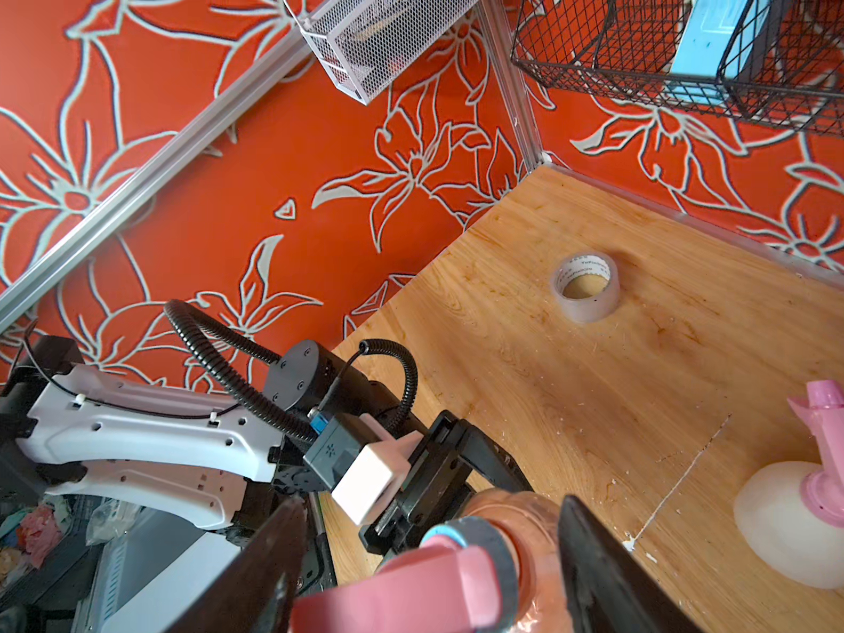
how far is the bottle @ 811,512 off the gripper centerline, left or right? Give it in cm. Format: JSON Count right as positive.
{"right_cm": 24.9}
how far ahead of the gripper tips is the bottle @ 811,512 along its axis
Give it in cm. Format: JSON
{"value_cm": 9.6}
how far forward must the claw go to be level with the pink spray nozzle @ 843,494
Give it in cm. Format: JSON
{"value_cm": 8.0}
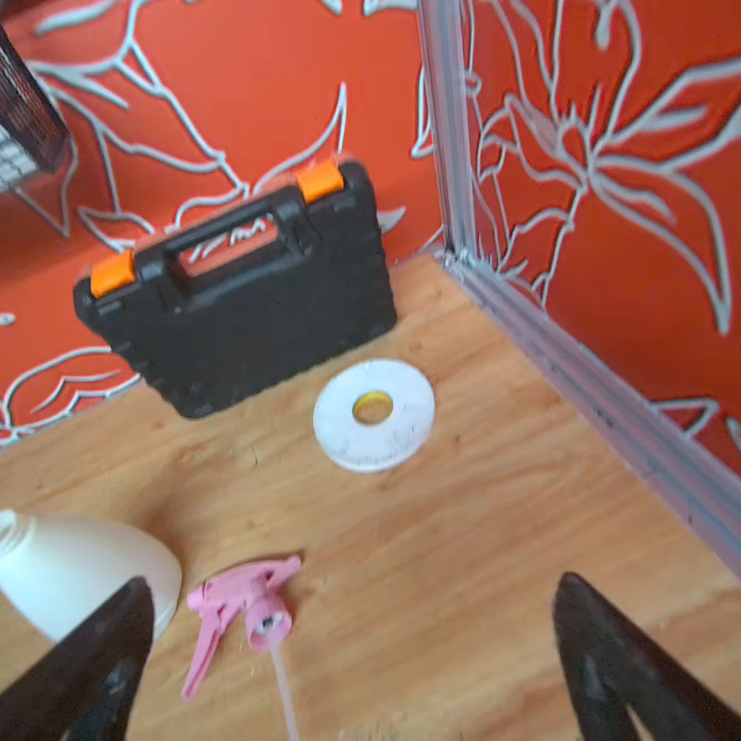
how far is the white bottle @ 62,562 off the gripper centerline, left or right? Give it in cm. Format: JSON Use signs: + is right.
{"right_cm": -18.8}
how far ahead of the gripper tips is the white bottle @ 62,562 along its axis
Give it in cm. Format: JSON
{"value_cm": 11.8}
how far forward must the claw go to be level with the black case @ 218,333
Give it in cm. Format: JSON
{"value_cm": 30.2}
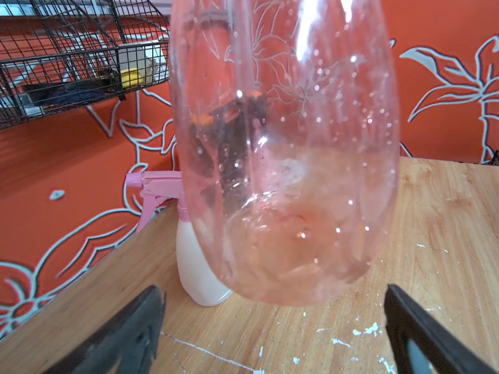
how far is the opaque white cone-shaped plastic bottle @ 206,289 off the gripper centerline, left or right? Give it in cm. Format: JSON Count right as positive.
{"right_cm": -9.5}
how far ahead of the gripper tips is the opaque white cone-shaped plastic bottle @ 206,289 along its axis
Give it in cm. Format: JSON
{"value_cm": 14.1}
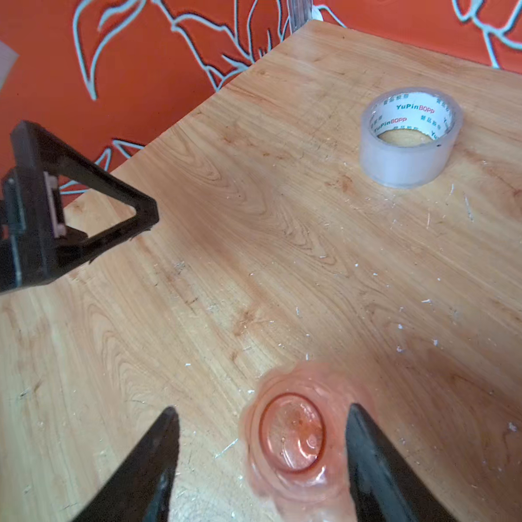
how far is the tape roll @ 422,109 off the gripper centerline, left or right? Give it in cm. Format: JSON Use signs: + is right.
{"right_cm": 17.0}
how far ahead of the gripper tips is the tape roll @ 422,109 along its axis
Give it in cm. Format: JSON
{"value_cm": 28.9}
